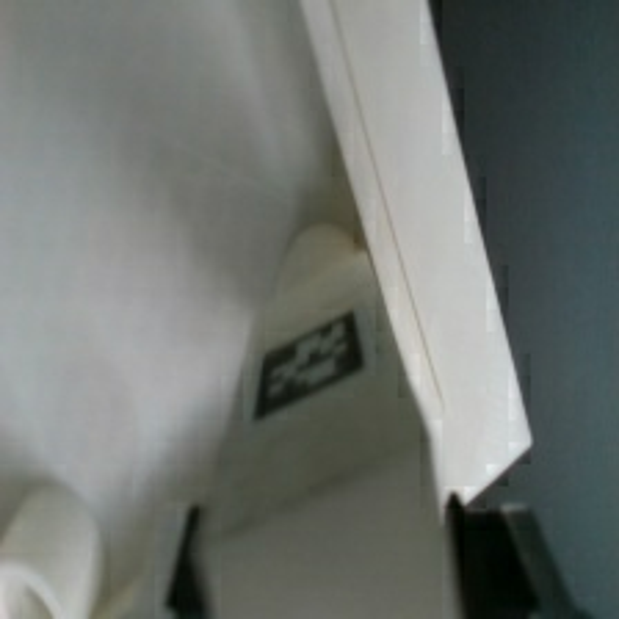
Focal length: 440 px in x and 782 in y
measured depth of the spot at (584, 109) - 5.6 inches.
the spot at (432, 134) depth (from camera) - 4.5 inches.
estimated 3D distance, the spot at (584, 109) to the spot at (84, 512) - 7.6 inches.
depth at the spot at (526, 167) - 5.7 inches.
